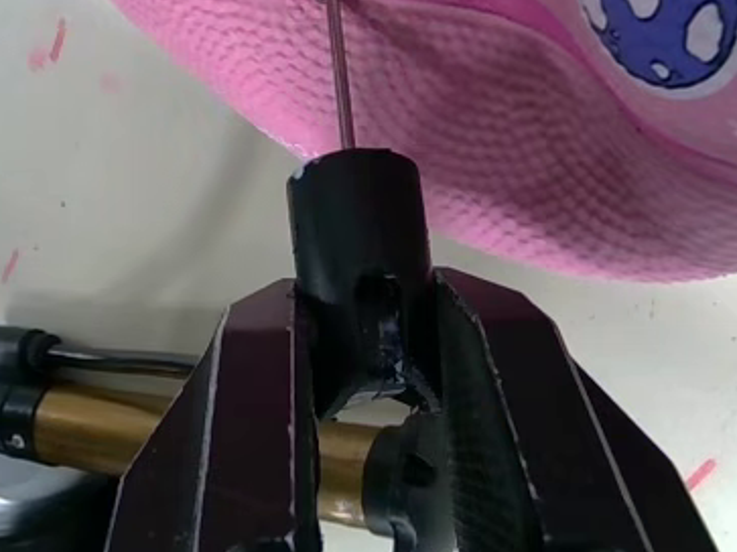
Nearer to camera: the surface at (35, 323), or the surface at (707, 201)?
The surface at (707, 201)
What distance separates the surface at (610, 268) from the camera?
115 mm
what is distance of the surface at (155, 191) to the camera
259 mm
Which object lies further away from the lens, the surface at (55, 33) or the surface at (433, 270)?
The surface at (55, 33)
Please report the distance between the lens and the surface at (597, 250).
113 mm
